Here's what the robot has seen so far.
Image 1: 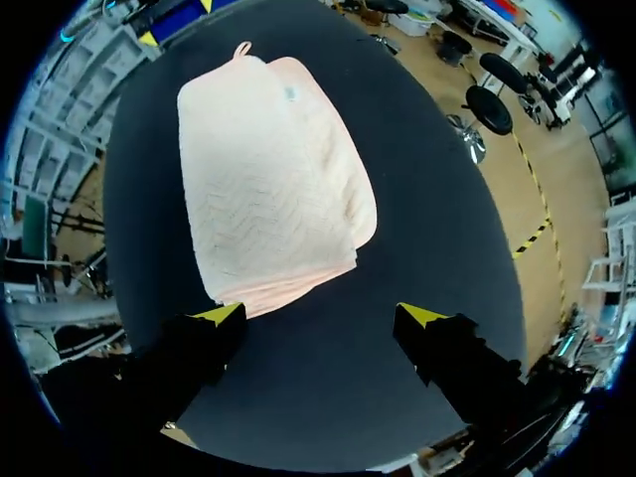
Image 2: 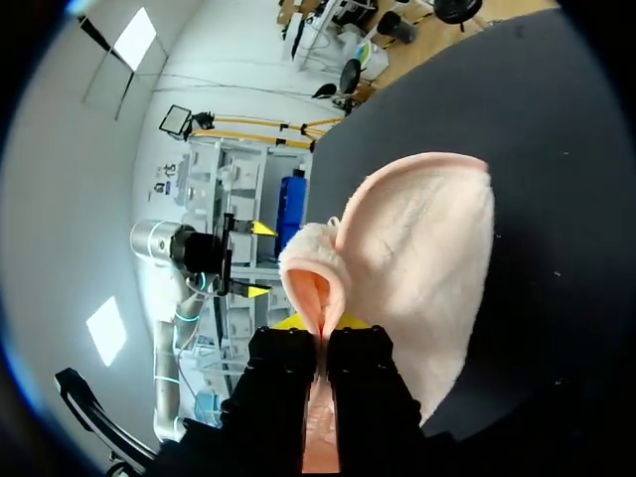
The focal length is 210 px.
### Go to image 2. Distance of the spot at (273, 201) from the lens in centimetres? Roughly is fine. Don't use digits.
Two hundred fourteen centimetres

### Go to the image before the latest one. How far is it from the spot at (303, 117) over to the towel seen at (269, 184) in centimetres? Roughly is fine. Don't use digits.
Eleven centimetres

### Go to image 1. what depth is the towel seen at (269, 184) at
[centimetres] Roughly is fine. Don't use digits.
Twenty-two centimetres

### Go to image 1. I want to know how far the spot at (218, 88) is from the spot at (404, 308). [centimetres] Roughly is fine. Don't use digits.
Thirty-five centimetres

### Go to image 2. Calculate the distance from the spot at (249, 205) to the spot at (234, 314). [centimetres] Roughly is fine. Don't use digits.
One hundred nine centimetres

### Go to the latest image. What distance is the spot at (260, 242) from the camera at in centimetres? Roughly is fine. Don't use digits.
Two hundred eight centimetres

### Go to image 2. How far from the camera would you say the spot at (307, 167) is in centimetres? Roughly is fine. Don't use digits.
One hundred ninety centimetres

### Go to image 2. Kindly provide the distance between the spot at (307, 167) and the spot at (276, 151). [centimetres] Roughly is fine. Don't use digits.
Thirty-eight centimetres

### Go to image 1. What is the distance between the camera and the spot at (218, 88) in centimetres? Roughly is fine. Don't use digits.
Twenty-two centimetres

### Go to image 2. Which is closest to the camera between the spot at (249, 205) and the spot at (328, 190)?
The spot at (328, 190)

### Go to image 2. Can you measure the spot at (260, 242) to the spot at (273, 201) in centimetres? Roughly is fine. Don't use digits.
Forty-five centimetres

